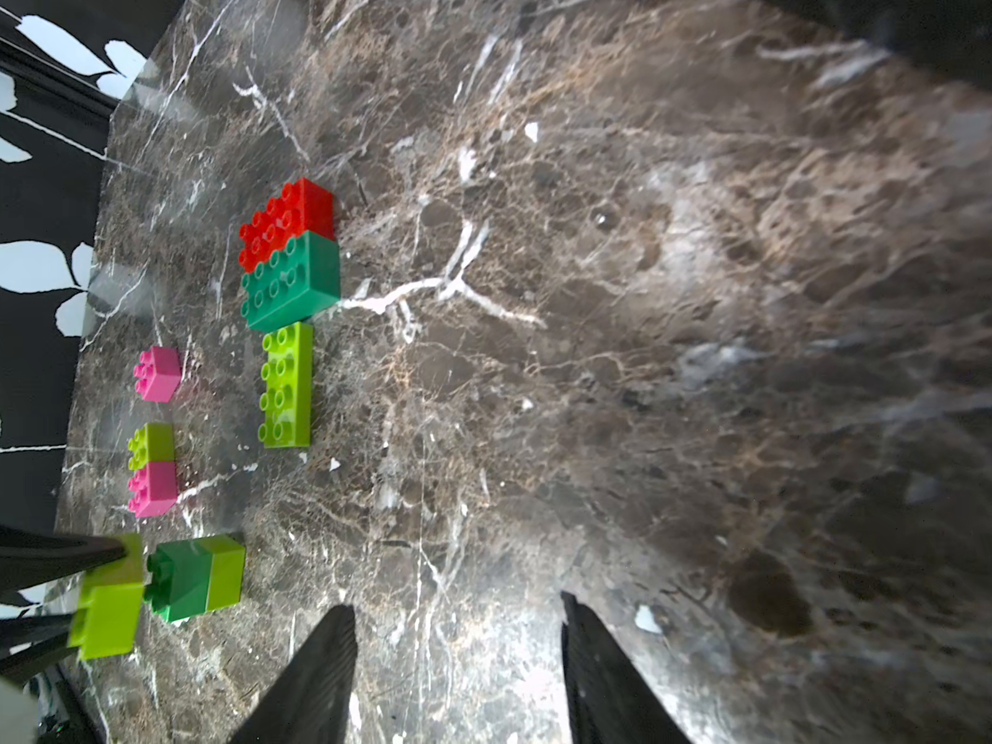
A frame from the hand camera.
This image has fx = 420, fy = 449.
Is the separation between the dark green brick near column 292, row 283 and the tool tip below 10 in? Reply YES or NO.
YES
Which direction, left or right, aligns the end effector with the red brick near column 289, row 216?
left
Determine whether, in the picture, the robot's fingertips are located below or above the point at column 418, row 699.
above
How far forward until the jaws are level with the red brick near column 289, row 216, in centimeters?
16.8
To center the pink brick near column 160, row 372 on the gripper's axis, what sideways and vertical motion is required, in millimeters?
left 244, down 58
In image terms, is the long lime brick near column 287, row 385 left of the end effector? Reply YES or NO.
YES
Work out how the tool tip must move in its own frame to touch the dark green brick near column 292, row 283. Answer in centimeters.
left 8.4, up 3.6, forward 14.6
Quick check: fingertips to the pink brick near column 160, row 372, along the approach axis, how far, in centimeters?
24.5
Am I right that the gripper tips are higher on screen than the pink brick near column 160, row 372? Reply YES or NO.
NO
